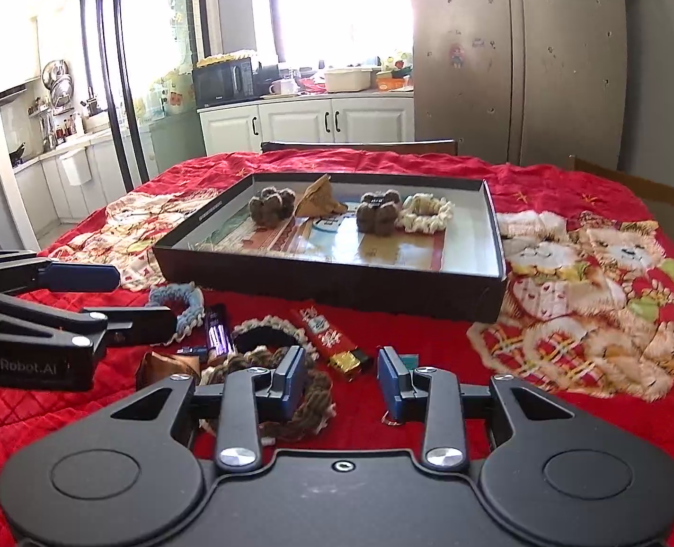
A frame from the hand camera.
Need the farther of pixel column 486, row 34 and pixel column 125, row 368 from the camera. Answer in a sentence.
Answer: Between pixel column 125, row 368 and pixel column 486, row 34, the one that lies farther from the camera is pixel column 486, row 34.
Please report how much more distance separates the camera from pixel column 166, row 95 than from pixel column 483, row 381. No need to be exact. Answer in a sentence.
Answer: The depth of pixel column 166, row 95 exceeds that of pixel column 483, row 381 by 1659 mm.
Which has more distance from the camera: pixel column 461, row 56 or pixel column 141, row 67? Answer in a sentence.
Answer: When pixel column 141, row 67 and pixel column 461, row 56 are compared by camera distance, the farther is pixel column 141, row 67.
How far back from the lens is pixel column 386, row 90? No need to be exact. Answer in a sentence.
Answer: The distance from the camera to pixel column 386, row 90 is 1708 mm.
